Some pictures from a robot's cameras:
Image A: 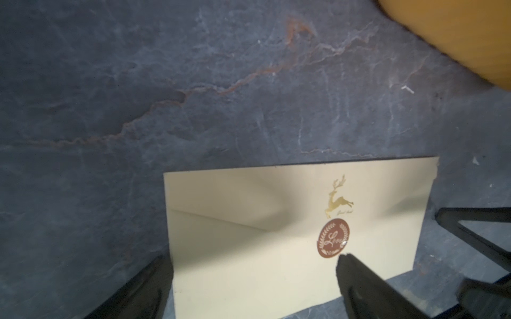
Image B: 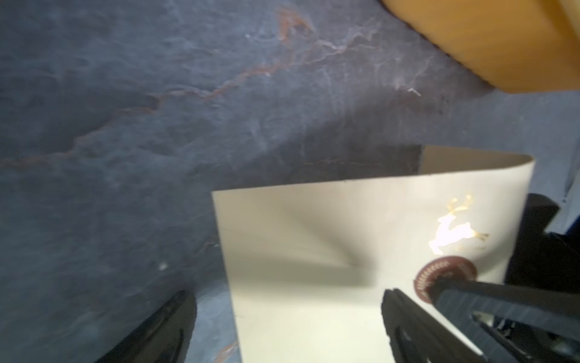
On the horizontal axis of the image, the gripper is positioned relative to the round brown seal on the left.
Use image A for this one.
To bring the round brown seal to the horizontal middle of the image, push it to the left.
